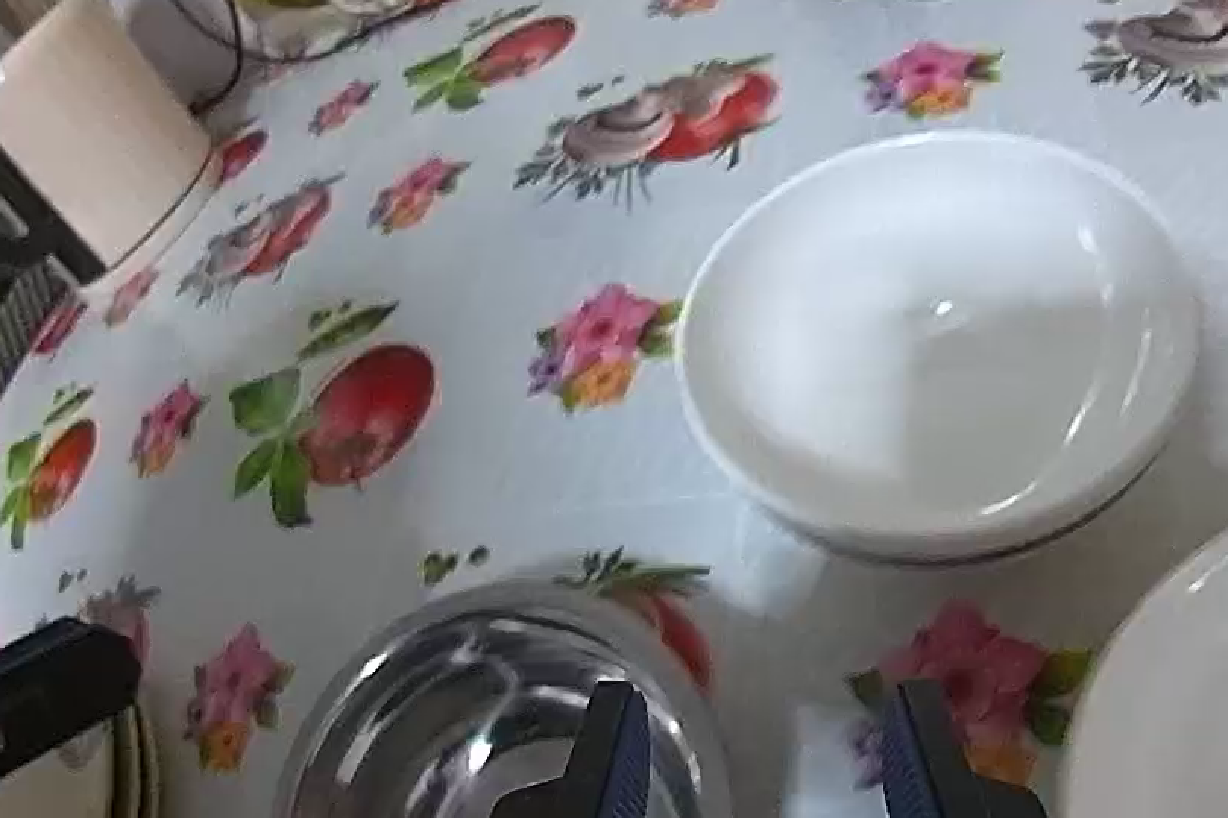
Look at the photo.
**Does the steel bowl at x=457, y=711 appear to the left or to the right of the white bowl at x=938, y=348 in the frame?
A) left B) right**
A

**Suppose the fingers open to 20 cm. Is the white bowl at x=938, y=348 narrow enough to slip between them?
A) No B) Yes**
B

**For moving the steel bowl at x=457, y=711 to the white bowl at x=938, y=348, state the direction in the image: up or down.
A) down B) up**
B

